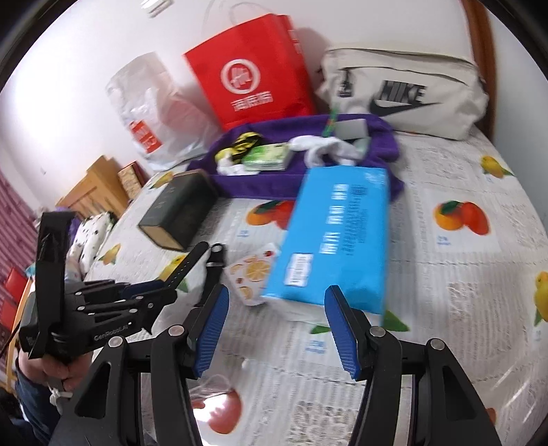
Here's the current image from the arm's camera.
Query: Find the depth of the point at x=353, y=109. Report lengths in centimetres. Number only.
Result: 35.4
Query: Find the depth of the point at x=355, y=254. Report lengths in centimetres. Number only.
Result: 14.5
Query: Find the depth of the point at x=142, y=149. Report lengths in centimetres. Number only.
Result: 50.1
